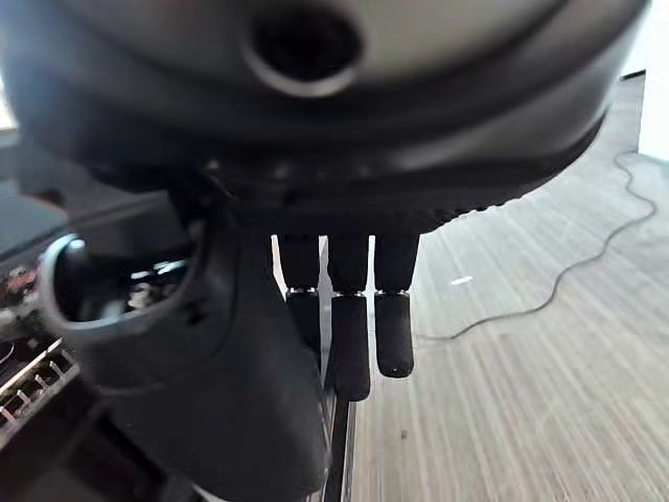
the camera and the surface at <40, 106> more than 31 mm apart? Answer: Yes.
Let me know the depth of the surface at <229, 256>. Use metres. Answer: 0.056 m.
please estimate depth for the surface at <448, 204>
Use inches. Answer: 2.6 in.
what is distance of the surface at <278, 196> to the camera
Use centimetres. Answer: 6.1 cm.
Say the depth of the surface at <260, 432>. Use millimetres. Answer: 67 mm.
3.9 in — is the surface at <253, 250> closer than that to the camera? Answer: Yes.
